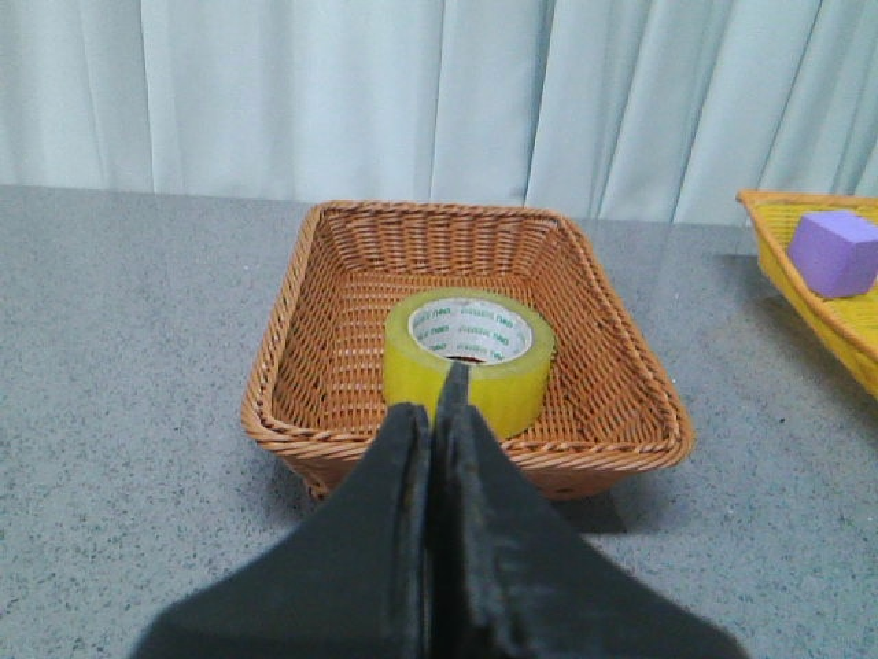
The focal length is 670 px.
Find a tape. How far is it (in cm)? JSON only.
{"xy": [473, 326], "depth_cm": 47.7}
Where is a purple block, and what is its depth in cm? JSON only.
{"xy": [833, 247], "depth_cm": 61.9}
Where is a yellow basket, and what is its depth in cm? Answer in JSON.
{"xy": [843, 321], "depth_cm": 49.3}
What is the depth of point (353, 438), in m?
0.329
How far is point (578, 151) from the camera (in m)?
0.782
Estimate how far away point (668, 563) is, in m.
0.364
